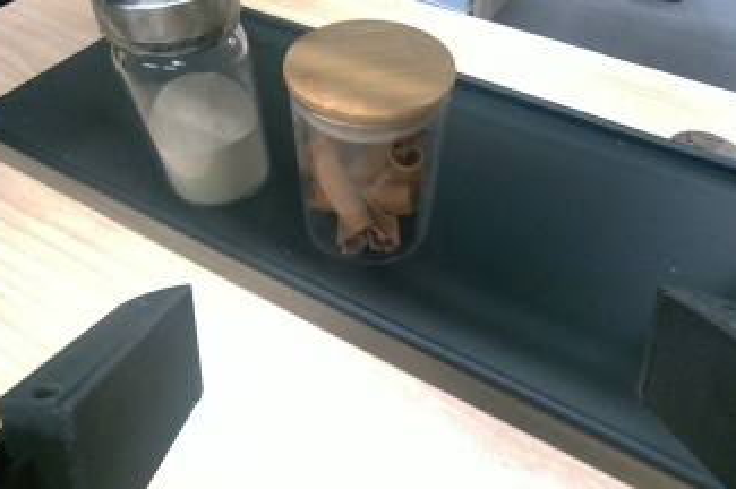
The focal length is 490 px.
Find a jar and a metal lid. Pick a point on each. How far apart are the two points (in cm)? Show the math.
Jar: pixel (368, 69), depth ≈ 19.0 cm
Metal lid: pixel (143, 26), depth ≈ 18.5 cm
Difference across the image ≈ 8.6 cm
Depth difference = 19.0 - 18.5 = 0.5 cm
Total distance = sqrt(difference across the image^2 + depth difference^2) = sqrt(8.6^2 + 0.5^2) = 8.6 cm
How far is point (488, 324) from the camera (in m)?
0.225
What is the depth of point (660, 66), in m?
1.381
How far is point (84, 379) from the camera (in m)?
0.063
